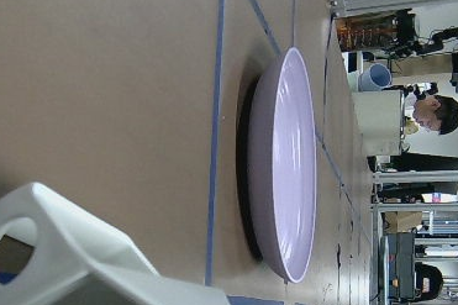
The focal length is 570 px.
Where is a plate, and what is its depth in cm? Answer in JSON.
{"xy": [288, 159], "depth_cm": 55.1}
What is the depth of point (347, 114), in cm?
116.3
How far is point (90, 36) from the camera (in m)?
0.22
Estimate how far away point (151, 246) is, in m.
0.28
